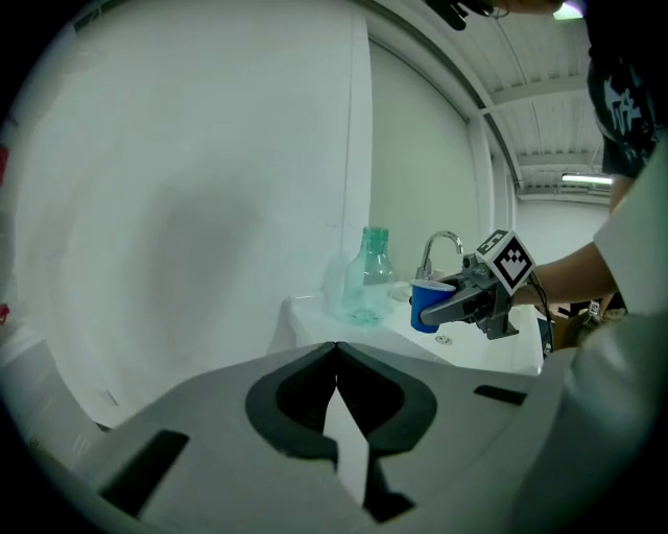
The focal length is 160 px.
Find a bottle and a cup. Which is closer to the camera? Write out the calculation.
Bottle: pixel (370, 275), depth ≈ 37.0 cm
Cup: pixel (428, 292), depth ≈ 21.0 cm
Depths: 21.0 < 37.0
Answer: cup
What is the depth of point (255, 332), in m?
0.398
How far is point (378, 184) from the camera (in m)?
0.688
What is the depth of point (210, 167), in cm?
28.9
